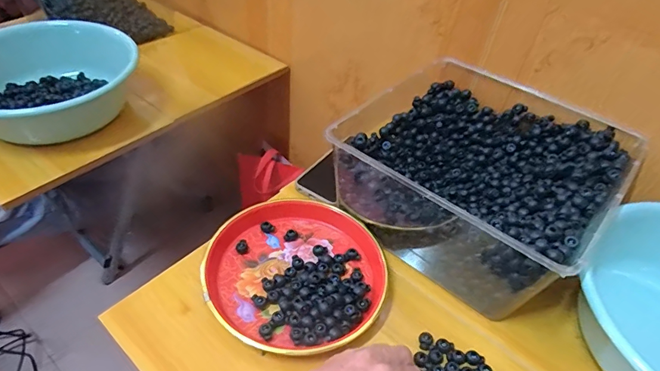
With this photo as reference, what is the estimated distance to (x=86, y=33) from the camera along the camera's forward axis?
0.687 meters

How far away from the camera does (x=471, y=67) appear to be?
0.636 metres

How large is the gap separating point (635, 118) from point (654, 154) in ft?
0.162

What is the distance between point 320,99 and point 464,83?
31.2 centimetres

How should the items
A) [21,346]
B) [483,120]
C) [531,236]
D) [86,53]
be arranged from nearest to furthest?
[531,236]
[483,120]
[86,53]
[21,346]

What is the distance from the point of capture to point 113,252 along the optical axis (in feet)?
3.139

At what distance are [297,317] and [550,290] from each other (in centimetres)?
32.7

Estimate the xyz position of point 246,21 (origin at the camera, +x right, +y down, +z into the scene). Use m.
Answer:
(-0.177, -0.342, 0.886)

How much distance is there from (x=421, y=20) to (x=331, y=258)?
377 mm

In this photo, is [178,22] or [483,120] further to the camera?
[178,22]

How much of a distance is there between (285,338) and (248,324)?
0.148 feet

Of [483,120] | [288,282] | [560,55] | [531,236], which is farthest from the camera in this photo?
[483,120]

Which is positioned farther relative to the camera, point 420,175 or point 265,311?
point 420,175

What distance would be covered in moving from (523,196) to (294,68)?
0.516 meters

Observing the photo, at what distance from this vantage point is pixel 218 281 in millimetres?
491

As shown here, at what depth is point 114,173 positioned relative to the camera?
930mm

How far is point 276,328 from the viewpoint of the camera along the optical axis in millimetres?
456

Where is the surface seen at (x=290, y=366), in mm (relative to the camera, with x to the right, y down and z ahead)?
(-42, 191, 428)

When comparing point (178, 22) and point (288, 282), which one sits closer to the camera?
point (288, 282)

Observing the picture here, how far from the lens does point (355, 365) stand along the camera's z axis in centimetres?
36.7

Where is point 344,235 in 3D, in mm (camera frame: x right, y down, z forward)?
(18, 68, 559)

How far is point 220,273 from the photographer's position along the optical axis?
50.2 cm

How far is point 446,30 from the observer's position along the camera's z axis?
0.628 meters
